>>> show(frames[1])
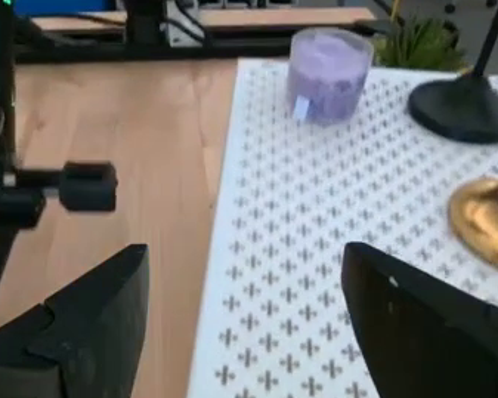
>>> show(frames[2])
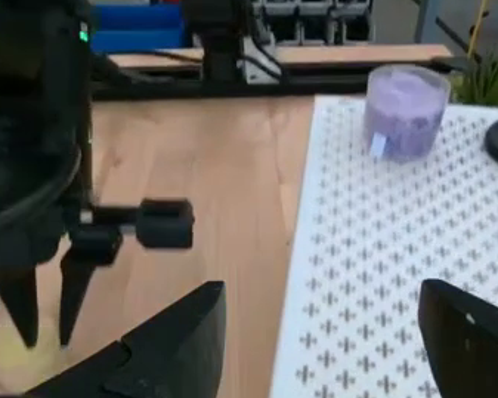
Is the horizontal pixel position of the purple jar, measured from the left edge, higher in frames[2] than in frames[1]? yes
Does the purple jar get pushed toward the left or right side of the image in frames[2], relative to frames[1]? right
